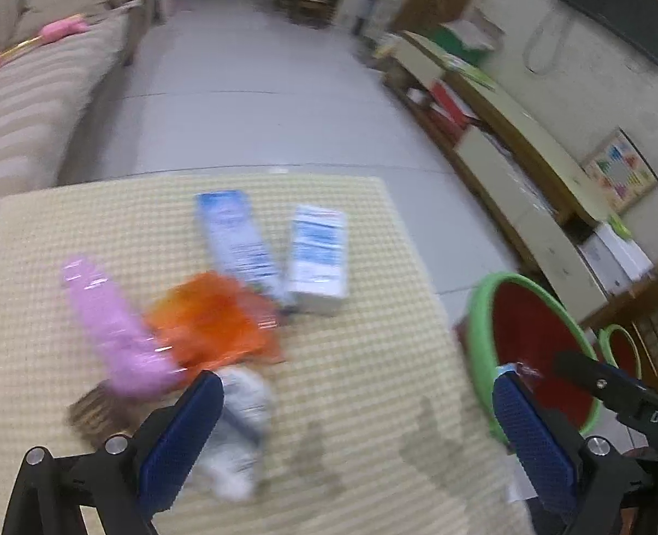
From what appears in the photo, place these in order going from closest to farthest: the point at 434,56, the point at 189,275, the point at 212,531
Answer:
1. the point at 212,531
2. the point at 189,275
3. the point at 434,56

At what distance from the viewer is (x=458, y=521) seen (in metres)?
0.23

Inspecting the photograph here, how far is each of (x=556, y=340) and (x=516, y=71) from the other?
1.69 m

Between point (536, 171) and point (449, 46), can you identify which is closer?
point (536, 171)

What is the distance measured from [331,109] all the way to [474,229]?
885 mm

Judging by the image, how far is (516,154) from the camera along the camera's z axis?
3.914ft

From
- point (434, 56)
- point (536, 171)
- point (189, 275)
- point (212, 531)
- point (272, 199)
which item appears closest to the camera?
point (212, 531)

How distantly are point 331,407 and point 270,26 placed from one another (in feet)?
9.51

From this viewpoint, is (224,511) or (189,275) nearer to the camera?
(224,511)

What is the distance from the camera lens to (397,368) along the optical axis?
0.32 metres

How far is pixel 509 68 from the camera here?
1.44 metres

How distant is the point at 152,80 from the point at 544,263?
1954mm

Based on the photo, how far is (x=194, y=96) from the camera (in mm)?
1297

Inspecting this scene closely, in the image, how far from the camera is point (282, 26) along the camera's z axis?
2285 millimetres

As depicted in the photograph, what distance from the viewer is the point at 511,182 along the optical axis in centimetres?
119.8

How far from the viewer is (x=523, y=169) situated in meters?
1.18

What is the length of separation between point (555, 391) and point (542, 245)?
34.93 inches

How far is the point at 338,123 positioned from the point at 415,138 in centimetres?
41.4

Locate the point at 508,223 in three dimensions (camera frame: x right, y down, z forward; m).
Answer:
(0.735, -0.191, 1.246)

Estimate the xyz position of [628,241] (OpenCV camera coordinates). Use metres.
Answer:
(1.155, -0.119, 0.919)

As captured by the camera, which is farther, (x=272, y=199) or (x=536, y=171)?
(x=536, y=171)

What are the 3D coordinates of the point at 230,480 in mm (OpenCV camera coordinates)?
(-73, 148, 196)

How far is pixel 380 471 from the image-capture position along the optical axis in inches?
9.80
